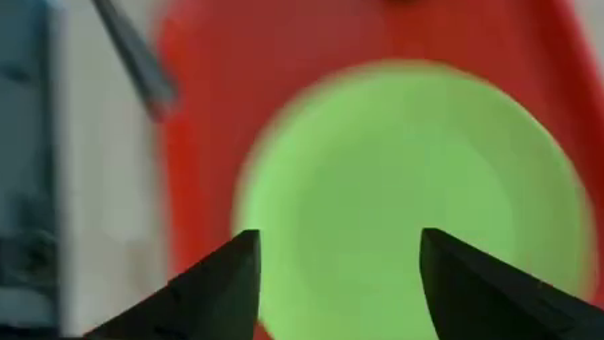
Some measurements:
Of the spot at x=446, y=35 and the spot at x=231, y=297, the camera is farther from the spot at x=446, y=35.
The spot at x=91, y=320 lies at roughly 40 cm from the camera.
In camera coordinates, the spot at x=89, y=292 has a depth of 41 cm.
